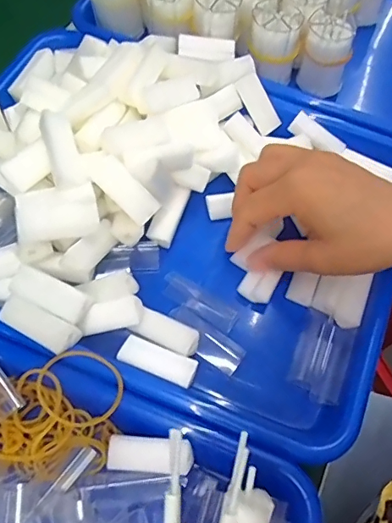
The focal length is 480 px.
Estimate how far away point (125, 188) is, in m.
0.296
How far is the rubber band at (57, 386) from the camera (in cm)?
26.7
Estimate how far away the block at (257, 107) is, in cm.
37.0
